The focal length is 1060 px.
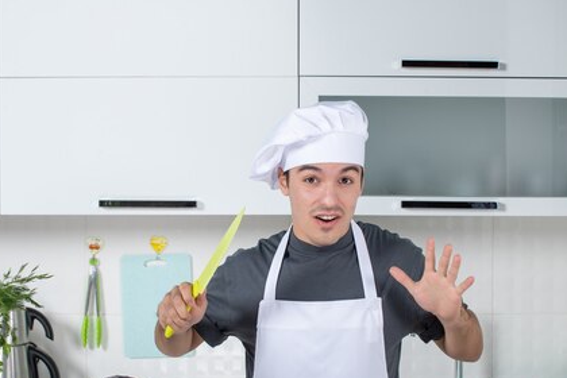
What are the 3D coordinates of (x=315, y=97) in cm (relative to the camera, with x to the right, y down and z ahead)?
(9, -24, 285)

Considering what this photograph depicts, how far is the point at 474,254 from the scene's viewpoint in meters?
3.25

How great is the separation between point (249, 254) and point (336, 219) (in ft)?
1.02

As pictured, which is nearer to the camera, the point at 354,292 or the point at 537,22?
the point at 354,292

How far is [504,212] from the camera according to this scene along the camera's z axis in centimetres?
288

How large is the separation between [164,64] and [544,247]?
4.27 ft

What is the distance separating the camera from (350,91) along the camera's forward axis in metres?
2.85

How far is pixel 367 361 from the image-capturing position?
2.43 metres

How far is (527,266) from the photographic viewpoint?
3247 millimetres

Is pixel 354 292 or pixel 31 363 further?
pixel 31 363

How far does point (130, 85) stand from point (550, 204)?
46.7 inches

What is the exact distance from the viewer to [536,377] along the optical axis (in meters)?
3.23

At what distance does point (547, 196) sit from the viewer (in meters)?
2.90

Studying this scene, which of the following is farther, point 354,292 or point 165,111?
point 165,111

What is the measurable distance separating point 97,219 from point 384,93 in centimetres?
99

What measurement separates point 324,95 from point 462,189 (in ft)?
1.51

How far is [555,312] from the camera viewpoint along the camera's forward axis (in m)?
3.25

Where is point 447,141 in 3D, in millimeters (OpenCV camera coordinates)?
(453, -132, 2921)

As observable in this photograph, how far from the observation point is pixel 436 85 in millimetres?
2862

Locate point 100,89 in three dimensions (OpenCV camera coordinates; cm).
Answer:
(-49, -27, 286)

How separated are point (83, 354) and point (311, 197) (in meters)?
1.25
